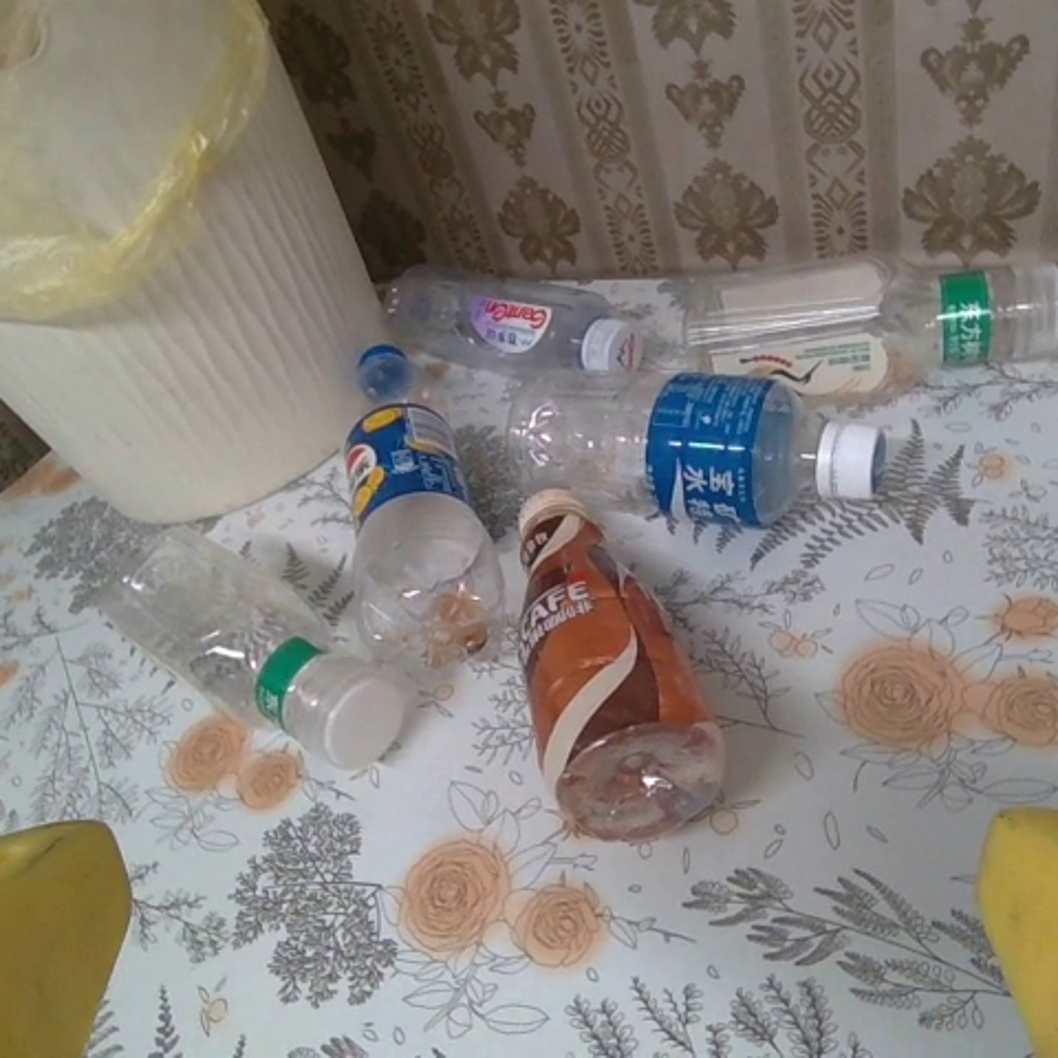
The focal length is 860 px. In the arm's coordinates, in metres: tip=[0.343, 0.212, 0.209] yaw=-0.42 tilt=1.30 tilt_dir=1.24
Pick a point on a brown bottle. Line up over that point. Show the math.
Brown bottle: pixel (631, 750)
Where the gripper would land: below the picture
Gap right in the picture ~ -0.015 m
Gap up in the picture ~ 0.104 m
Picture right, in the arm's axes = (cos(yaw), sin(yaw)) = (cos(-0.42), sin(-0.42)) = (0.913, -0.408)
Picture up, in the arm's axes = (-sin(yaw), cos(yaw)) = (0.408, 0.913)
Move = gap right * picture right + gap up * picture up = -0.015 * (0.913, -0.408) + 0.104 * (0.408, 0.913) = (0.029, 0.101) m
New position = tip + move = (0.343, 0.212) + (0.029, 0.101) = (0.372, 0.313) m
Distance to move = sqrt(0.029**2 + 0.101**2) = 0.105 m
Lined up before the move (within 0.02 m)? 0.105 >= 0.02, so no
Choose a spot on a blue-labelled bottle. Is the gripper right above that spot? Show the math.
Blue-labelled bottle: pixel (699, 446)
Where the gripper would land: below the picture
Gap right in the picture ~ 0.026 m
Gap up in the picture ~ 0.234 m
Picture right, in the arm's axes = (cos(yaw), sin(yaw)) = (cos(-0.42), sin(-0.42)) = (0.913, -0.408)
Picture up, in the arm's axes = (-sin(yaw), cos(yaw)) = (0.408, 0.913)
Move = gap right * picture right + gap up * picture up = 0.026 * (0.913, -0.408) + 0.234 * (0.408, 0.913) = (0.119, 0.203) m
New position = tip + move = (0.343, 0.212) + (0.119, 0.203) = (0.462, 0.415) m
Distance to move = sqrt(0.119**2 + 0.203**2) = 0.235 m
Lined up (within 0.02 m)? 0.235 >= 0.02, so no
